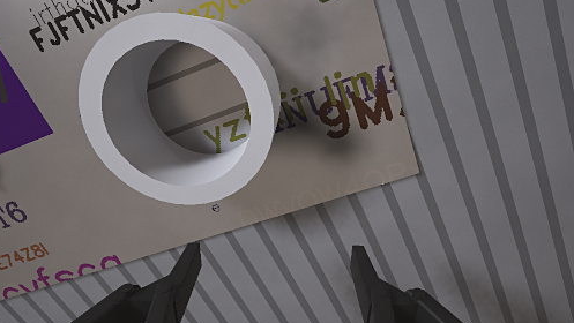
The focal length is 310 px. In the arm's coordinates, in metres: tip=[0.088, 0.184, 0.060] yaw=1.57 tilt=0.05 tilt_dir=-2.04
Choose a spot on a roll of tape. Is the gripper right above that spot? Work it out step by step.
Roll of tape: pixel (134, 124)
Where the gripper would land: (284, 191)
Offset right in the image ≈ -0.089 m
Offset up in the image ≈ 0.054 m
Image right, in the arm's axes = (cos(yaw), sin(yaw)) = (cos(1.57), sin(1.57)) = (0.001, 1.000)
Image up, in the arm's axes = (-sin(yaw), cos(yaw)) = (-1.000, 0.001)
Move = offset right × image right + offset up × image up = -0.089 × (0.001, 1.000) + 0.054 × (-1.000, 0.001) = (-0.054, -0.089) m
Target = tip + move = (0.088, 0.184) + (-0.054, -0.089) = (0.034, 0.095) m
Distance to move = √((-0.054)² + (-0.089)²) = 0.104 m
Lined up (within 0.02 m)? 0.104 ≥ 0.02, so no
